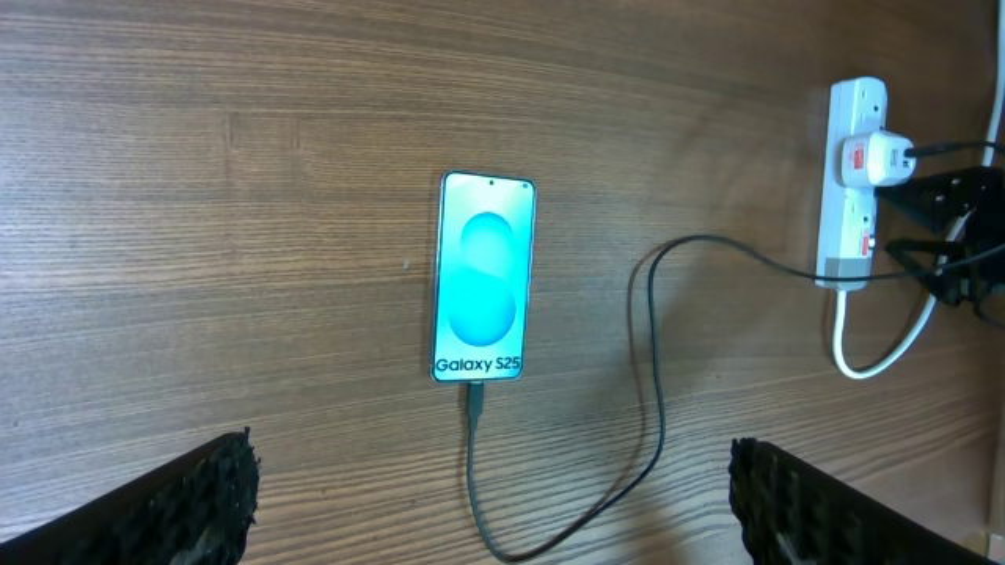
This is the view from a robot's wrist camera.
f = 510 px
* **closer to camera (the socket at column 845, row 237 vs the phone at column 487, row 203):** phone
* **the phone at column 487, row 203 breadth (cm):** 6.7
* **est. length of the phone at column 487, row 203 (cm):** 14.4
